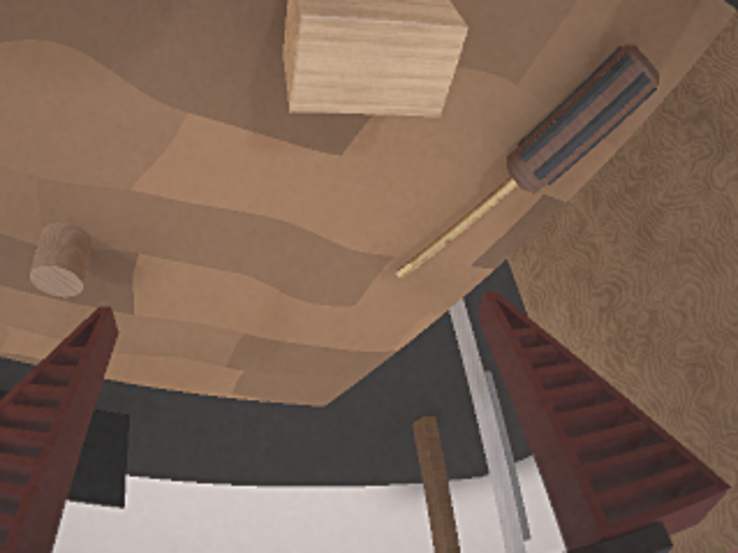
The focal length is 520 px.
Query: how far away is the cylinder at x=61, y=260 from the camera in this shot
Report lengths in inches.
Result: 8.3 inches
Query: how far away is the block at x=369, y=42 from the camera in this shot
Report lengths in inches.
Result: 5.3 inches
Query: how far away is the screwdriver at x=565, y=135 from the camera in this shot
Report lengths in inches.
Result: 8.0 inches
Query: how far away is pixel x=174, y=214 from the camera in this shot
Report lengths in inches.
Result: 9.0 inches
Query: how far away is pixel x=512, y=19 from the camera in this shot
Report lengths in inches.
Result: 6.8 inches
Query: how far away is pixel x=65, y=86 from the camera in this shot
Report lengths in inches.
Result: 6.3 inches
